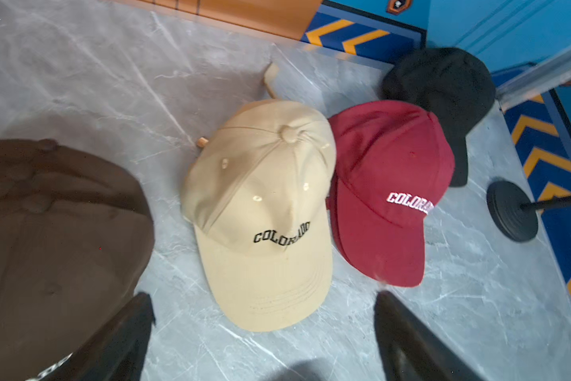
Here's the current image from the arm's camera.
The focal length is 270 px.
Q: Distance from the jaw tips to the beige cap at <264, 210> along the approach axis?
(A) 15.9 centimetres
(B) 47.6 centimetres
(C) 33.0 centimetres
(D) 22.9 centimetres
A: A
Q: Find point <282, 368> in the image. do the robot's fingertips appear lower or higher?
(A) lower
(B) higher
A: B
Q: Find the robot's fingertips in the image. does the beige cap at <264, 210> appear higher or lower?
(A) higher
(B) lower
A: A
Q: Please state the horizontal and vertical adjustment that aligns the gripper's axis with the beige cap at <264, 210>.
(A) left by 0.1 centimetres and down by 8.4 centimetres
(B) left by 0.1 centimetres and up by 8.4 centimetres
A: A
